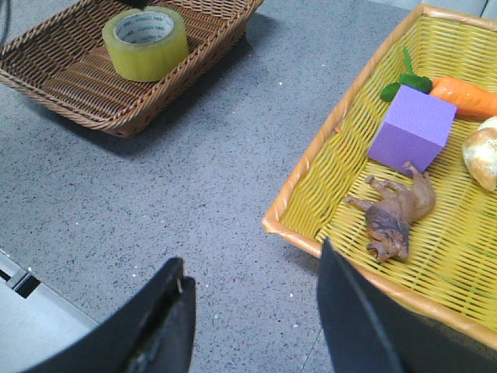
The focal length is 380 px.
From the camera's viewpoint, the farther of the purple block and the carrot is the carrot.
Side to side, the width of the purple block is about 61 millimeters.
